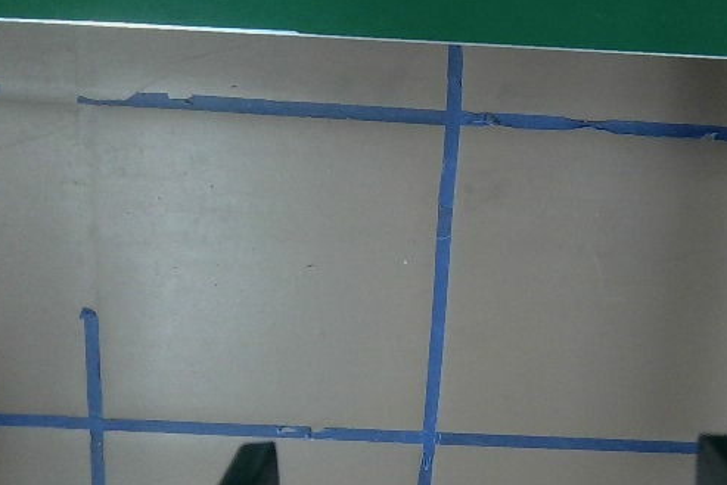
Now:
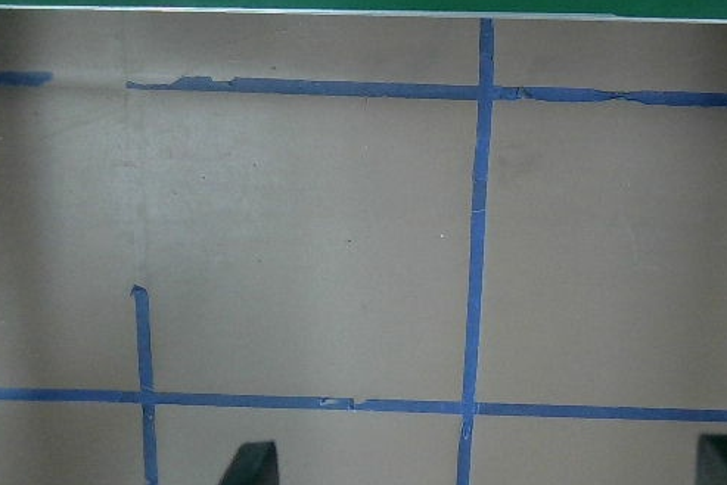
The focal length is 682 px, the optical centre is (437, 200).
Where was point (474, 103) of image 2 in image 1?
[441, 128]
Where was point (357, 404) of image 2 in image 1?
[315, 433]
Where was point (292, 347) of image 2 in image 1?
[249, 373]
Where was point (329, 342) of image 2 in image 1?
[287, 369]
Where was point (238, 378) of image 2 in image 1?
[191, 404]
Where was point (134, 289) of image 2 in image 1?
[84, 312]
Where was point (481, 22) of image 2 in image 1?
[451, 47]
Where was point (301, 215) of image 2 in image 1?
[260, 239]
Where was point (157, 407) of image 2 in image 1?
[106, 434]
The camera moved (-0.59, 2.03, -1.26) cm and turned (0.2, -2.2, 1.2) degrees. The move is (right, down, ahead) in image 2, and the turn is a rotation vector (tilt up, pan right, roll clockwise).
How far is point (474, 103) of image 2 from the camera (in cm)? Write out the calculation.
Match in image 1: (441, 128)
Lens distortion: small
Corrected for the turn = (441, 128) rotated by (-0.2, 2.2, -1.2) degrees = (466, 130)
Disparity in y = 130 − 103 = 27 px
Pixels from centre = 130 − 200 = -70 px
Depth = (focal length × move down − pixels from centre × move ahead) / disparity = (682 × 2.03 − (-70) × (-1.26)) / 27 = (1384.46 − 88.2) / 27 = 1296.26 / 27 = 48.0 cm
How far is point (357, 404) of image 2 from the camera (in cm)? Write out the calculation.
Match in image 1: (315, 433)
Lens distortion: small
Corrected for the turn = (315, 433) rotated by (-0.2, 2.2, -1.2) degrees = (347, 436)
Disparity in y = 436 − 404 = 32 px
Pixels from centre = 436 − 200 = 236 px
Depth = (focal length × move down − pixels from centre × move ahead) / disparity = (682 × 2.03 − 236 × (-1.26)) / 32 = (1384.46 − (-297.36)) / 32 = 1681.82 / 32 = 52.6 cm
